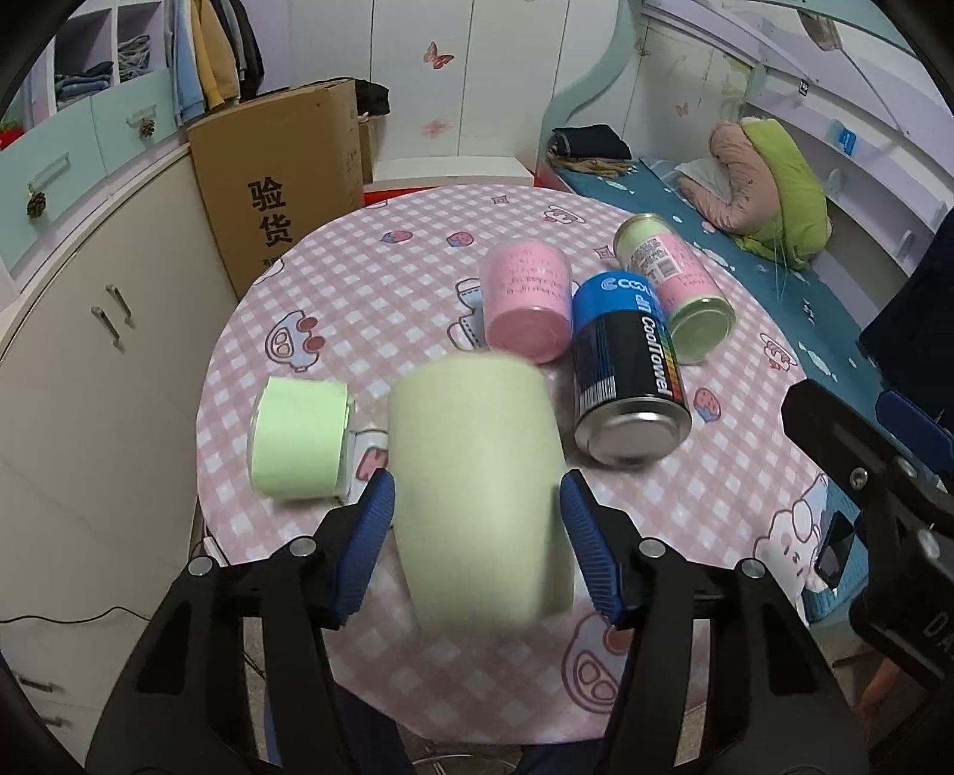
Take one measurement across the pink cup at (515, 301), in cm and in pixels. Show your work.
True size ≈ 5.6 cm
Opposite edges: (483, 303), (571, 300)
Size in the image = √((571 - 483)² + (303 - 300)²) = 88 px
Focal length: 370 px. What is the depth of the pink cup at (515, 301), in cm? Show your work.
Depth = focal length × true size / size in the image = 370 × 5.6 / 88 = 23.5 cm
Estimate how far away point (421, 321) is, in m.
0.28
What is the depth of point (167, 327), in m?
0.67
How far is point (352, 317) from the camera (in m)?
0.28
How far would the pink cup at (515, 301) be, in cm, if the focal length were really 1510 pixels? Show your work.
Depth = focal length × true size / size in the image = 1510 × 5.6 / 88 = 96.1 cm
